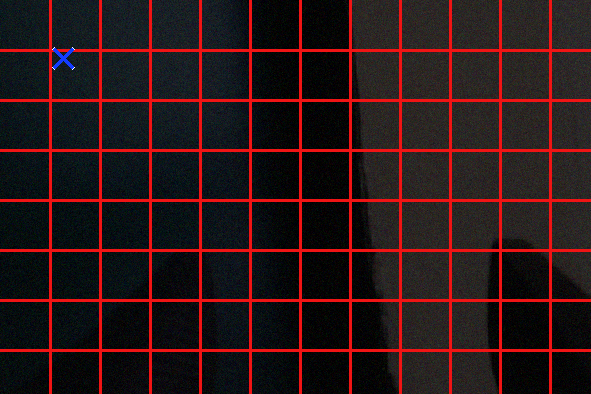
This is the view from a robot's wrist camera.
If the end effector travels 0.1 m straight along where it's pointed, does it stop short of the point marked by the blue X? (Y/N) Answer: N
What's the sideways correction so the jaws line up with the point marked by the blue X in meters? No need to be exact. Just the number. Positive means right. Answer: -0.07
